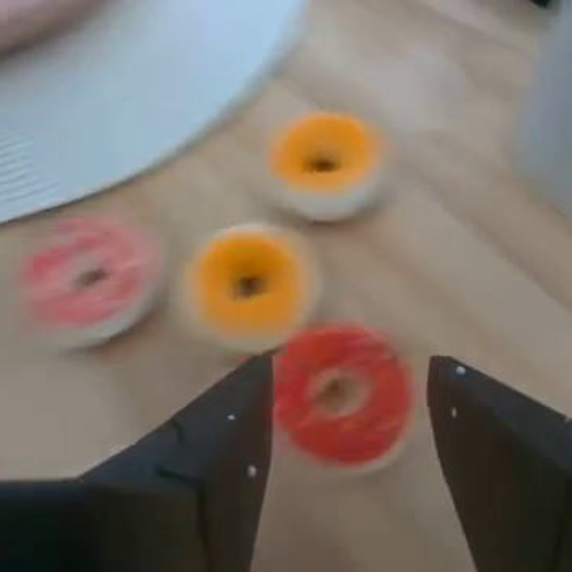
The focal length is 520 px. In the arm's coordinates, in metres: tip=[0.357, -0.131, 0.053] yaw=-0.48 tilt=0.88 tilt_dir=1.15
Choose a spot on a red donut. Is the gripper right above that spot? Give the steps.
Red donut: pixel (340, 394)
Going straight down, the gripper lands at: (356, 436)
Offset right in the picture: about -0.004 m
Offset up in the picture: about 0.012 m
Picture right, in the arm's axes = (cos(yaw), sin(yaw)) = (cos(-0.48), sin(-0.48)) = (0.887, -0.462)
Picture up, in the arm's axes = (-sin(yaw), cos(yaw)) = (0.462, 0.887)
Move = offset right * picture right + offset up * picture up = -0.004 * (0.887, -0.462) + 0.012 * (0.462, 0.887) = (0.002, 0.012) m
Target = tip + move = (0.357, -0.131) + (0.002, 0.012) = (0.359, -0.119) m
Length of the move = sqrt(0.002^2 + 0.012^2) = 0.012 m
Lined up (within 0.02 m)? 0.012 < 0.02, so yes
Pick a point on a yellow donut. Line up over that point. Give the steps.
Yellow donut: pixel (248, 286)
Going straight down, the gripper lands at: (356, 436)
Offset right in the picture: about -0.036 m
Offset up in the picture: about 0.051 m
Picture right, in the arm's axes = (cos(yaw), sin(yaw)) = (cos(-0.48), sin(-0.48)) = (0.887, -0.462)
Picture up, in the arm's axes = (-sin(yaw), cos(yaw)) = (0.462, 0.887)
Move = offset right * picture right + offset up * picture up = -0.036 * (0.887, -0.462) + 0.051 * (0.462, 0.887) = (-0.008, 0.062) m
Target = tip + move = (0.357, -0.131) + (-0.008, 0.062) = (0.349, -0.069) m
Length of the move = sqrt((-0.008)^2 + 0.062^2) = 0.063 m
Lined up before the move (within 0.02 m)? 0.063 >= 0.02, so no
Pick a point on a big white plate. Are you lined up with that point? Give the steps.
Big white plate: pixel (43, 119)
Going straight down, the gripper lands at: (356, 436)
Offset right in the picture: about -0.140 m
Offset up in the picture: about 0.149 m
Picture right, in the arm's axes = (cos(yaw), sin(yaw)) = (cos(-0.48), sin(-0.48)) = (0.887, -0.462)
Picture up, in the arm's axes = (-sin(yaw), cos(yaw)) = (0.462, 0.887)
Move = offset right * picture right + offset up * picture up = -0.140 * (0.887, -0.462) + 0.149 * (0.462, 0.887) = (-0.055, 0.197) m
Target = tip + move = (0.357, -0.131) + (-0.055, 0.197) = (0.302, 0.066) m
Length of the move = sqrt((-0.055)^2 + 0.197^2) = 0.205 m
Lined up (within 0.02 m)? 0.205 >= 0.02, so no
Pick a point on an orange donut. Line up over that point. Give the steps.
Orange donut: pixel (323, 161)
Going straight down, the gripper lands at: (356, 436)
Offset right in the picture: about -0.009 m
Offset up in the picture: about 0.105 m
Picture right, in the arm's axes = (cos(yaw), sin(yaw)) = (cos(-0.48), sin(-0.48)) = (0.887, -0.462)
Picture up, in the arm's axes = (-sin(yaw), cos(yaw)) = (0.462, 0.887)
Move = offset right * picture right + offset up * picture up = -0.009 * (0.887, -0.462) + 0.105 * (0.462, 0.887) = (0.041, 0.097) m
Target = tip + move = (0.357, -0.131) + (0.041, 0.097) = (0.398, -0.034) m
Length of the move = sqrt(0.041^2 + 0.097^2) = 0.105 m
Lined up before the move (within 0.02 m)? 0.105 >= 0.02, so no
